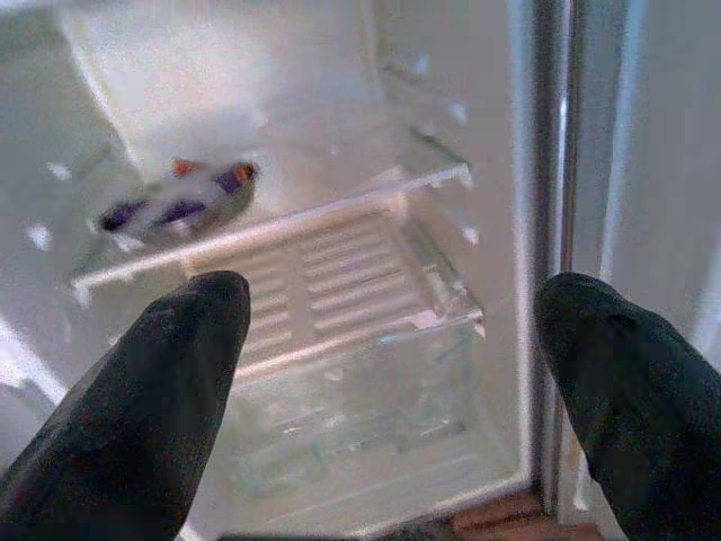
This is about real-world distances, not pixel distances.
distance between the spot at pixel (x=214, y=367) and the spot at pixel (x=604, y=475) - 0.069 m
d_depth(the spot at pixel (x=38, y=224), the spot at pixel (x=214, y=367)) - 0.319 m
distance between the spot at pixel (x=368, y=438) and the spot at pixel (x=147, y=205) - 0.429 m
